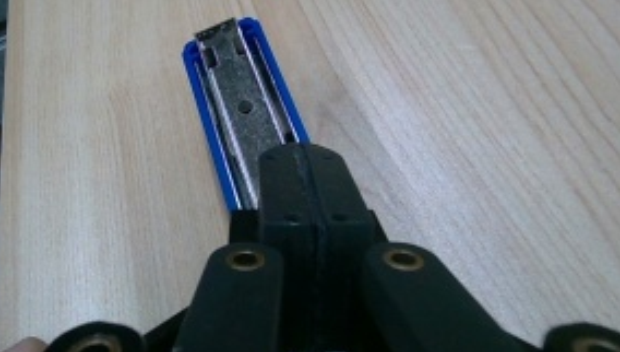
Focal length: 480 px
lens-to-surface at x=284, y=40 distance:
18.0 cm
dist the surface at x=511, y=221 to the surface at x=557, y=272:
1.6 cm
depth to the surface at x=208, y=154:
16.4 cm
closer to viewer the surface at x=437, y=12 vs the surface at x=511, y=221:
The surface at x=511, y=221
